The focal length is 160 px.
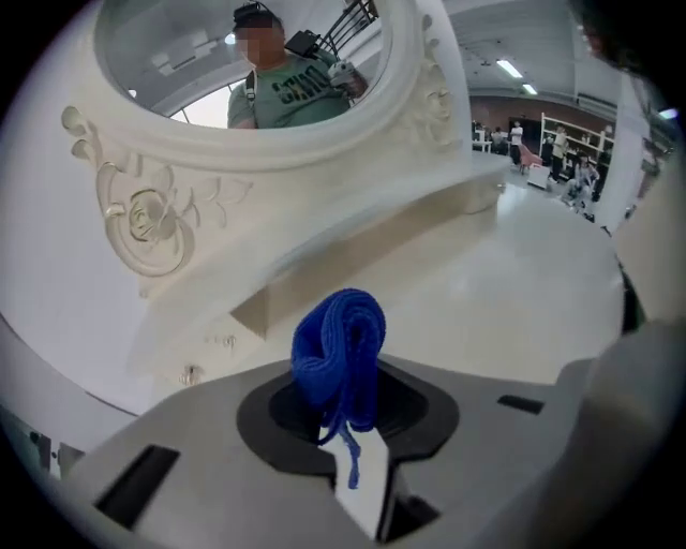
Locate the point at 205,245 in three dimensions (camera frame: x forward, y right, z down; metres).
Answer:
(0.192, -0.200, -0.044)

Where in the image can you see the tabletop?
[525,288]

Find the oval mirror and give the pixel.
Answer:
(204, 75)

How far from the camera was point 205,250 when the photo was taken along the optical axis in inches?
7.69

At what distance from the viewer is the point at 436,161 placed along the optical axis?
0.276m

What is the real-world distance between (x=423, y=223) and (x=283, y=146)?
0.823ft

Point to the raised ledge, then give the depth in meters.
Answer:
(355, 247), 0.258 meters

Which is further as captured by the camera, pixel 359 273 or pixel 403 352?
pixel 359 273

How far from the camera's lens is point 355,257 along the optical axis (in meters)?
0.240

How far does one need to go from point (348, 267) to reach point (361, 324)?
0.149 m

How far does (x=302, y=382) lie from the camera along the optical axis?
72mm

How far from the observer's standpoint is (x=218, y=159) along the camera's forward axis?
0.148 m

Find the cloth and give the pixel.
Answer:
(341,350)

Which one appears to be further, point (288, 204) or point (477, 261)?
point (288, 204)

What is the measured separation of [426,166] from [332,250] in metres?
0.261

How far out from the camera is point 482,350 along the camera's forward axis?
0.112 metres

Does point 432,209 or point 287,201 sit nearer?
point 287,201

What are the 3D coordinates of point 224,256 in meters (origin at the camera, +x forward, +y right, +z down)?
(0.210, -0.177, -0.027)

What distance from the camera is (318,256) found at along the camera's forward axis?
0.265 metres

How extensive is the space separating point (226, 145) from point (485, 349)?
0.362 meters

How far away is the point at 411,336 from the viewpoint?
0.144 meters
